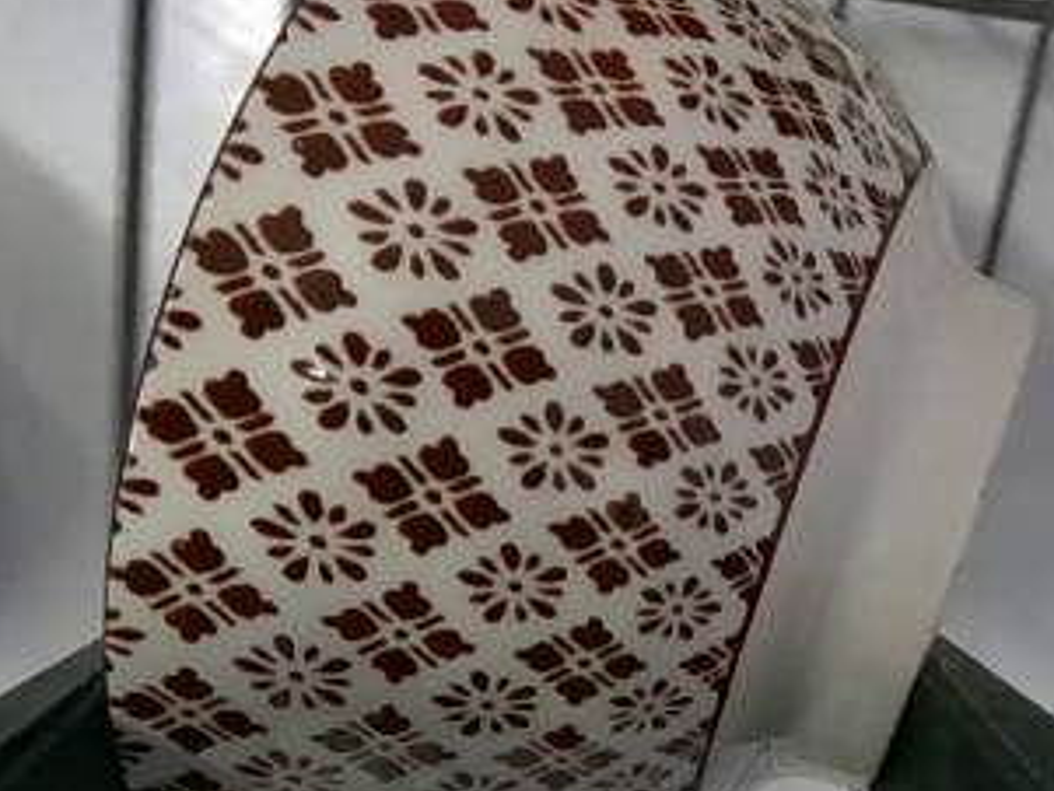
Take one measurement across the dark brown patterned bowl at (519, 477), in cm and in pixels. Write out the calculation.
Actual size ≈ 6.9 cm
Edges: (170, 273), (965, 545)
Apparent size = sqrt((965 - 170)^2 + (545 - 273)^2) = 840 px
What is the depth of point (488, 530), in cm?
10.1
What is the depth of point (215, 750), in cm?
11.0
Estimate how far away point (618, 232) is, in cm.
10.2
